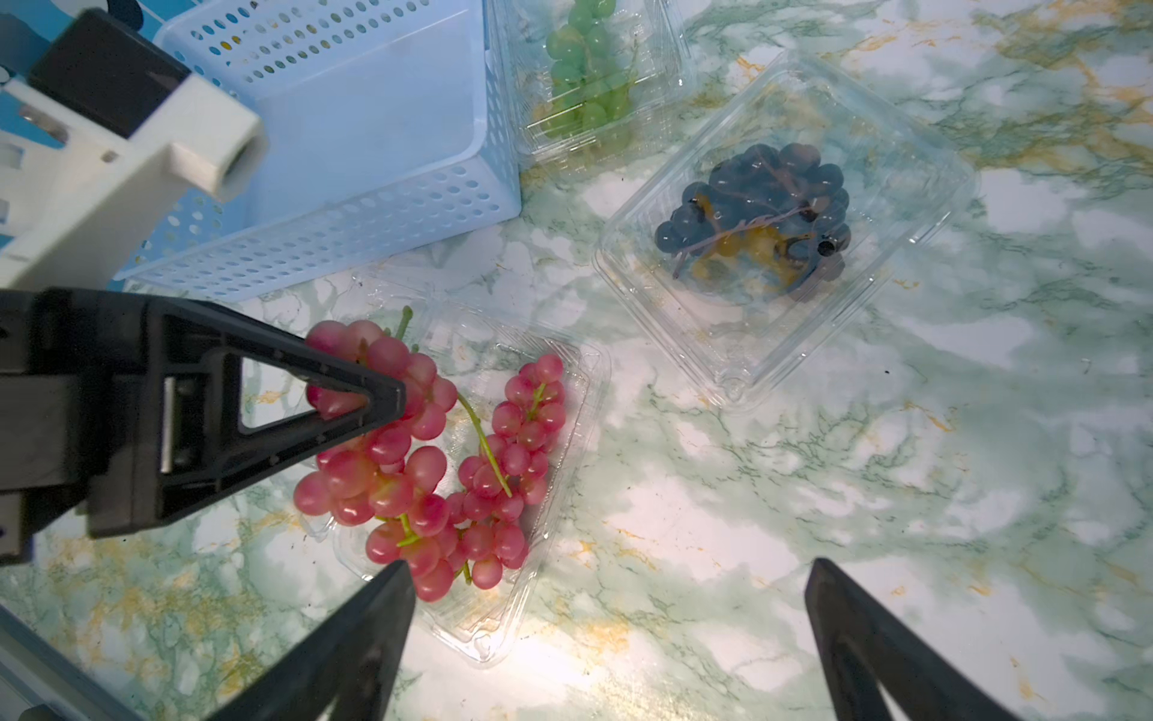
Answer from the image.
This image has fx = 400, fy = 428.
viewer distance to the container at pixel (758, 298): 27.3 centimetres
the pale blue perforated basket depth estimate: 41.1 centimetres
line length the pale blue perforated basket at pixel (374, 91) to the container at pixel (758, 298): 42.5 centimetres
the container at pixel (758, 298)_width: 22.7 centimetres
